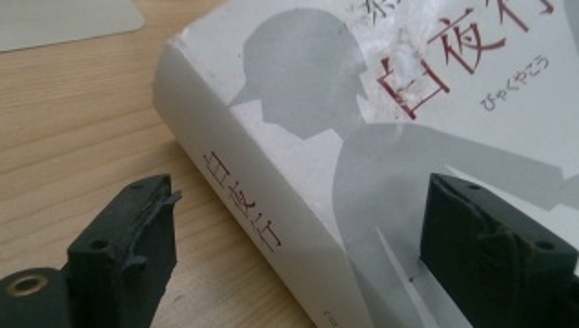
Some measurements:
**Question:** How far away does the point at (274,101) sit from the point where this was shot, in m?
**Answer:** approx. 0.118 meters

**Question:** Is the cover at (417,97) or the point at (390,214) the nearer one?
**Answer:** the point at (390,214)

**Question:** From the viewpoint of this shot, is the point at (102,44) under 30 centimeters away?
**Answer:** yes

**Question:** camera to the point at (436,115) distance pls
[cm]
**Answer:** approx. 12.9 centimeters

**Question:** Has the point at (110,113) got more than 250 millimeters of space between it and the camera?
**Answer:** no

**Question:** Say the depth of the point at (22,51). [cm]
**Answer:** approx. 17.1 centimeters

